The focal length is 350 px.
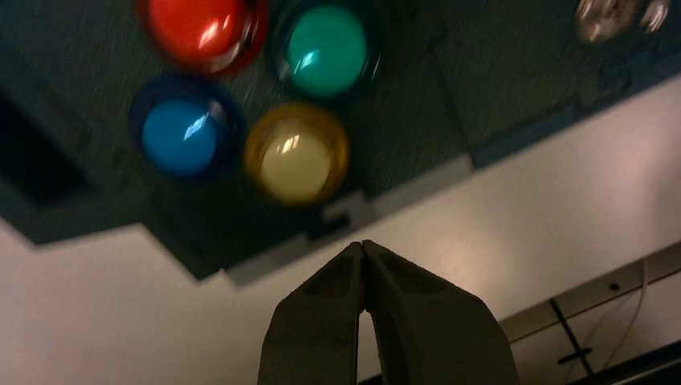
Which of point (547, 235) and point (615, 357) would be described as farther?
point (615, 357)

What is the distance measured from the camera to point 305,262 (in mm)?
245

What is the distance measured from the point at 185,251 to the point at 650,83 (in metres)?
0.305

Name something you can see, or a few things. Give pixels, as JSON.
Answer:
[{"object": "yellow button", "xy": [295, 155]}]

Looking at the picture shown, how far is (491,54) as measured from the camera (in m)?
0.185

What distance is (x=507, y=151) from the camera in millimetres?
214

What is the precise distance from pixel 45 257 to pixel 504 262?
323 millimetres

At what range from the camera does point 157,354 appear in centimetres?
27.9

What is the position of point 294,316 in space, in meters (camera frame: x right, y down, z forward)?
(-0.010, 0.027, 0.078)

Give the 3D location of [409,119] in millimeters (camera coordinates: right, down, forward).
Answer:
(40, -43, 199)

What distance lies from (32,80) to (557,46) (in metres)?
0.278

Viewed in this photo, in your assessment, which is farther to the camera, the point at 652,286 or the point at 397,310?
the point at 652,286

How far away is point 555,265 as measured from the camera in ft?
0.864

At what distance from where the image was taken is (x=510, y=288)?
271mm

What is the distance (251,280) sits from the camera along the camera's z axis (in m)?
0.250

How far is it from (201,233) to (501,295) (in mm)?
231

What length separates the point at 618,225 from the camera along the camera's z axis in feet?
0.821

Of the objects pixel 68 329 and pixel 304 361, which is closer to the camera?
pixel 304 361
